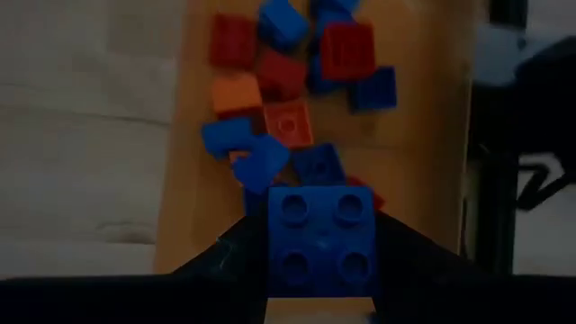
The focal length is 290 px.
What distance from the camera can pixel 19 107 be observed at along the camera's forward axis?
20.4 centimetres

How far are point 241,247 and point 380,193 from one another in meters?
0.198

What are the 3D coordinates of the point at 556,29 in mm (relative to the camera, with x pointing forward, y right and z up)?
(276, 252, 127)

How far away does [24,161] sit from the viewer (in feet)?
0.669

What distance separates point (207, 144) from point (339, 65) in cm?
10.1

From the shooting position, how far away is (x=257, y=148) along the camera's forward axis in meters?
0.172

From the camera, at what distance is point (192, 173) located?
0.731 feet

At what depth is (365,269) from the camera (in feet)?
0.264

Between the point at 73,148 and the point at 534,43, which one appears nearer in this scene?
the point at 73,148

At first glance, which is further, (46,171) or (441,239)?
(441,239)

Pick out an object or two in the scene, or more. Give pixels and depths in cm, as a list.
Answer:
- blue brick [319, 238]: 8.2 cm

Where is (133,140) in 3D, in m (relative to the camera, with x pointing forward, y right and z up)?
(0.216, -0.116, 0.017)

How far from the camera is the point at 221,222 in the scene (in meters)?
0.226

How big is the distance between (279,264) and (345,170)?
0.171m

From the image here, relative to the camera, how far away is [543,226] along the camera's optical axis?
0.274 meters

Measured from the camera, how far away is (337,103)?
0.243 meters

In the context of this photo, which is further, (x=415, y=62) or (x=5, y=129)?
(x=415, y=62)

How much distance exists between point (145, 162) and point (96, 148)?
3.5 centimetres
